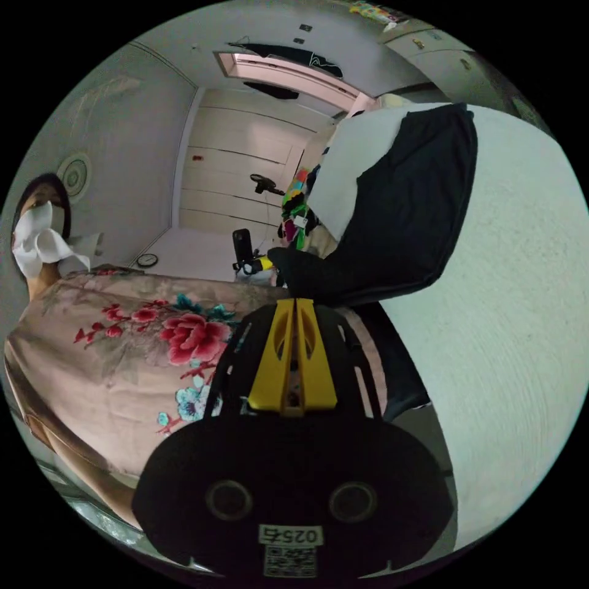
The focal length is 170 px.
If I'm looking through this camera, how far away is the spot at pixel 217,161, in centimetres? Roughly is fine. Maybe 227 cm.
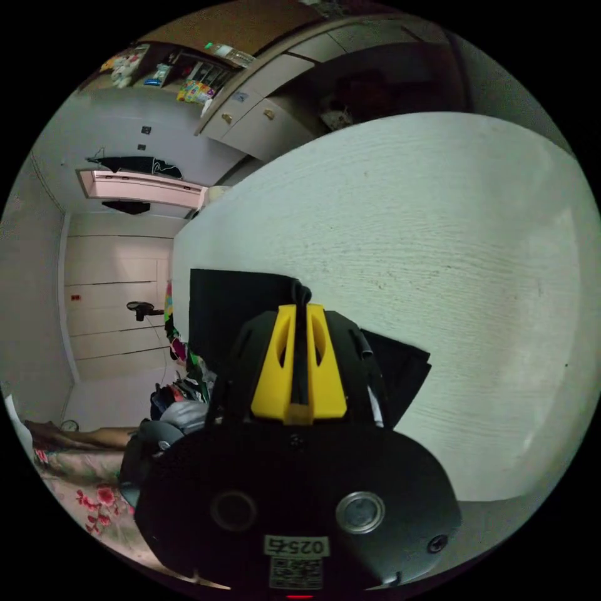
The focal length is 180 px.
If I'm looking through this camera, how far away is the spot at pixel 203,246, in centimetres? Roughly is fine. Maybe 38 cm.
